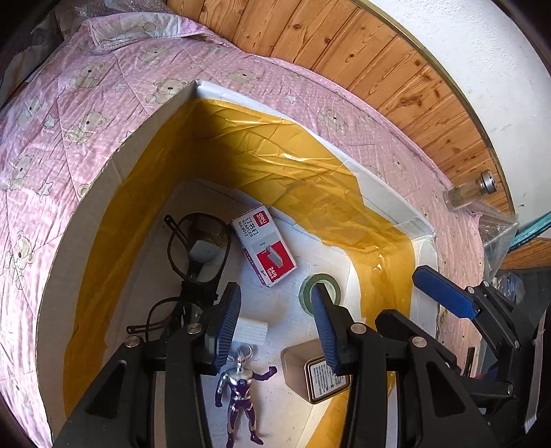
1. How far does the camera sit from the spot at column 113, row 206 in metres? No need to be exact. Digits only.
0.09
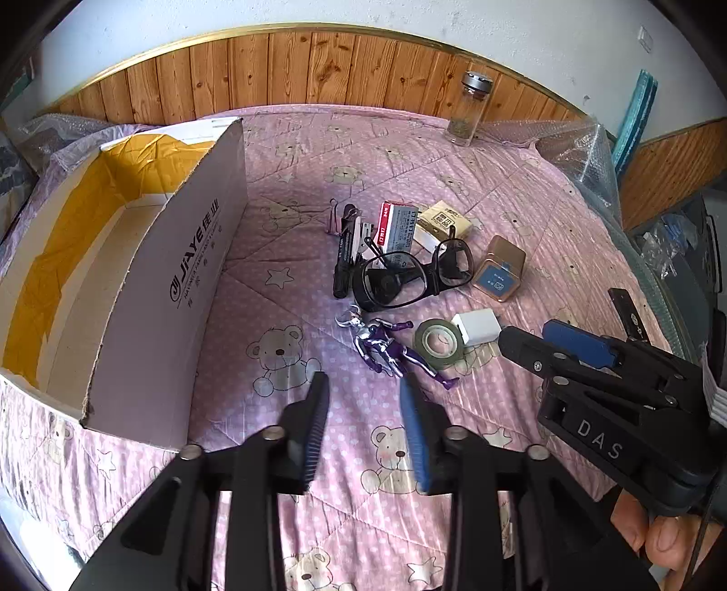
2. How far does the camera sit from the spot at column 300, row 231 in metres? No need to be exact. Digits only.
0.31
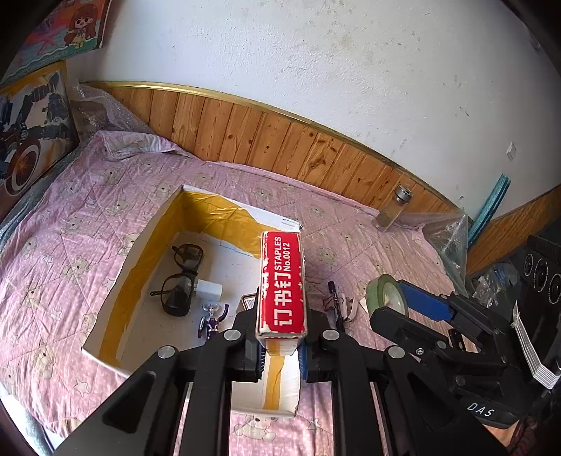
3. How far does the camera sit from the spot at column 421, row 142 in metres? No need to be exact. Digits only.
0.62
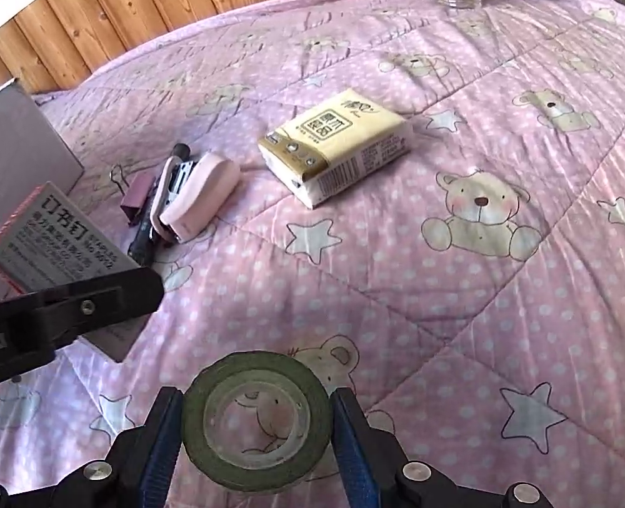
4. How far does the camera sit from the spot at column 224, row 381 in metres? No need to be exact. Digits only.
0.12
